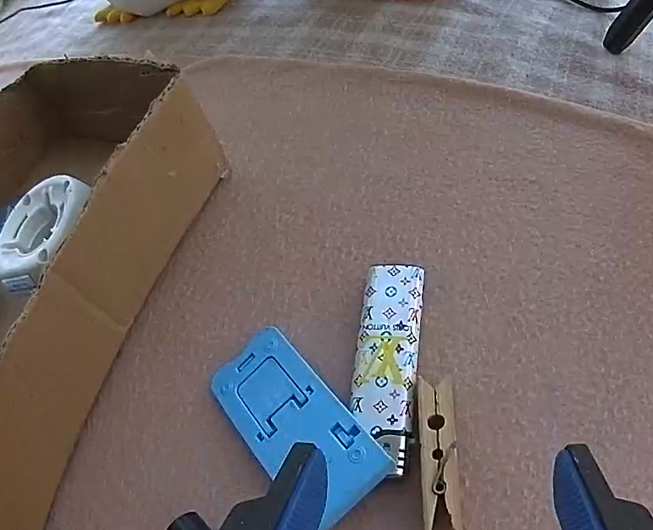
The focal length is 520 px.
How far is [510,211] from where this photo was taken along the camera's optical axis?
216 millimetres

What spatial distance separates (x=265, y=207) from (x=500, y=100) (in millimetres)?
131

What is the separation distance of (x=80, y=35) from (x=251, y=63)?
0.790 ft

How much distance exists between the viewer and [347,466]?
0.528 ft

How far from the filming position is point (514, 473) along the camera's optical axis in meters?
0.161

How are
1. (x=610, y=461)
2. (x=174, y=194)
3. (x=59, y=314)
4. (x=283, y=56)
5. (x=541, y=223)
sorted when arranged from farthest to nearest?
(x=283, y=56), (x=174, y=194), (x=541, y=223), (x=59, y=314), (x=610, y=461)

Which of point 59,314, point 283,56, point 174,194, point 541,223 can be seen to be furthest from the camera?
point 283,56

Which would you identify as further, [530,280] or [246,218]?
[246,218]

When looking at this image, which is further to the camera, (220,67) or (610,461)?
(220,67)

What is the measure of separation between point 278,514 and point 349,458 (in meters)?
0.079

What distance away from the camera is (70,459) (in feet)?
0.673

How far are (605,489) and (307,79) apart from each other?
0.267 metres

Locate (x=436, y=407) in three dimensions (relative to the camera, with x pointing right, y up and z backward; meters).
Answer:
(0.036, -0.048, -0.169)

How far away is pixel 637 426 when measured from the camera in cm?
15.7

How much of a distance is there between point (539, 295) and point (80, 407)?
198mm

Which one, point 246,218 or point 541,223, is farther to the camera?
point 246,218

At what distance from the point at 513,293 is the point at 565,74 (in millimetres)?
146

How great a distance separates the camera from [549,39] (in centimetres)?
27.7

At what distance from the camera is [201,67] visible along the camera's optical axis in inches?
12.85

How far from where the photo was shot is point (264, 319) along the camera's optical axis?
216 millimetres

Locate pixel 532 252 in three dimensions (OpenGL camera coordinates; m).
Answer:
(0.084, 0.006, -0.203)

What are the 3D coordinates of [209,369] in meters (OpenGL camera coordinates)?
(-0.049, -0.042, -0.211)

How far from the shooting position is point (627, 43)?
25.4 centimetres
